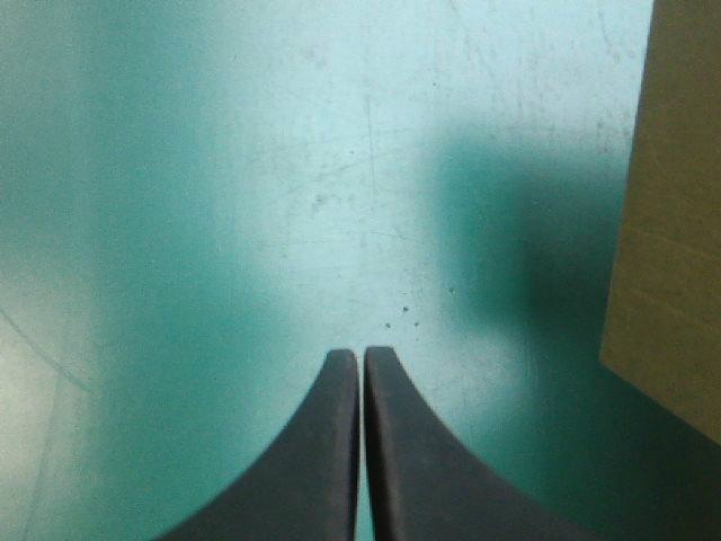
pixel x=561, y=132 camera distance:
0.342 metres
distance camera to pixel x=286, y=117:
0.309 metres
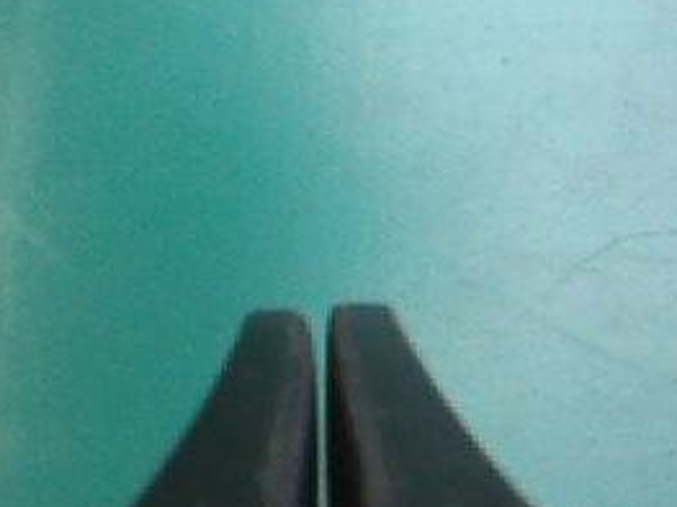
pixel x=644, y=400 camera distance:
0.315 metres
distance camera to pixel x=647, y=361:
0.313 metres
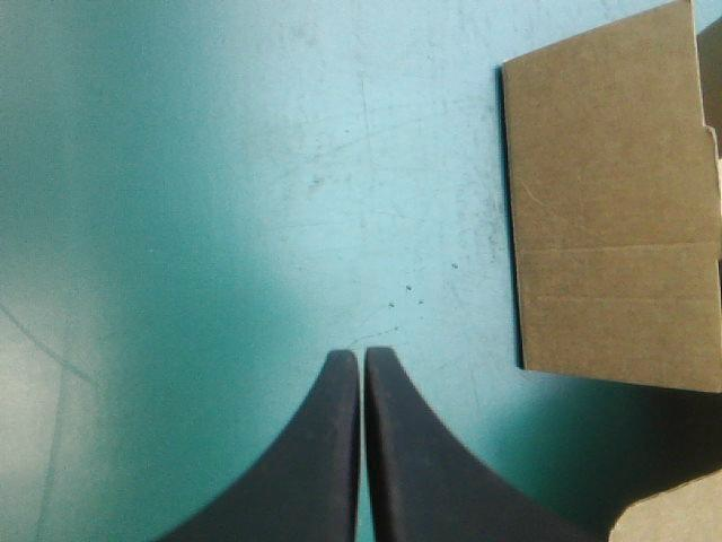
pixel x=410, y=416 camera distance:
0.088 metres
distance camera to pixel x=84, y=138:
0.284 metres
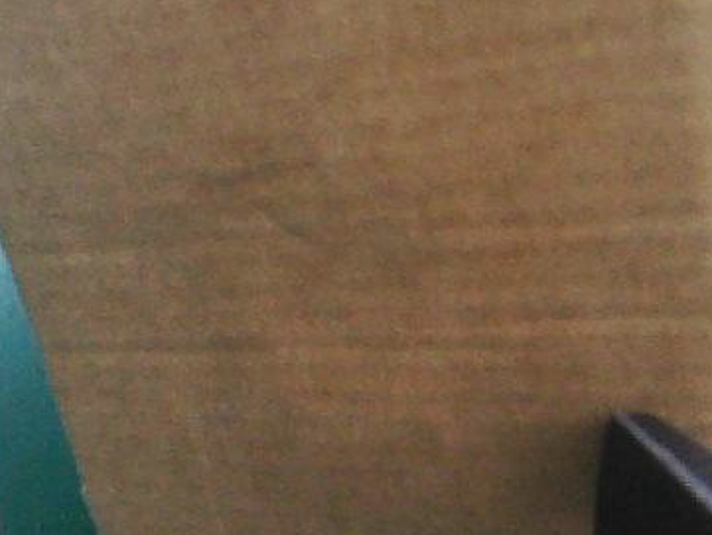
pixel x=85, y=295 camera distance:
0.141 metres
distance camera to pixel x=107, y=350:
0.144 metres
